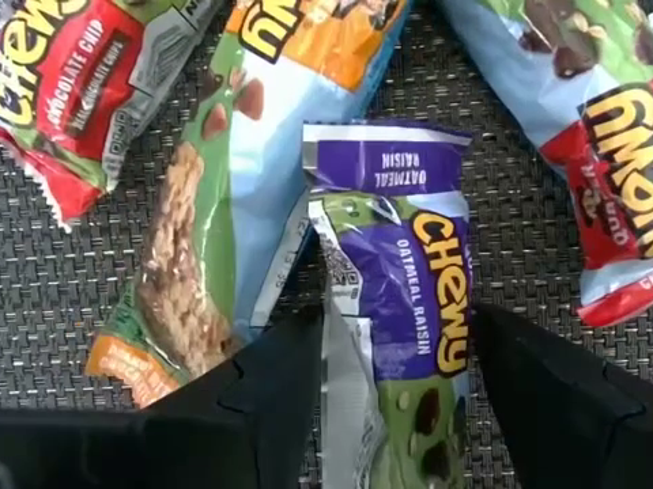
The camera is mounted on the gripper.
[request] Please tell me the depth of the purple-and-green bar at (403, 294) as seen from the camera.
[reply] 8.3 cm
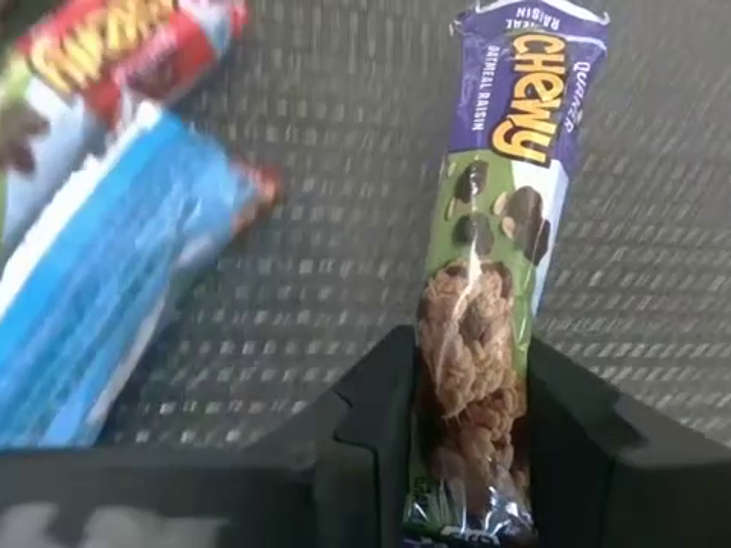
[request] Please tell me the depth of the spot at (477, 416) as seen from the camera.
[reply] 8.2 cm
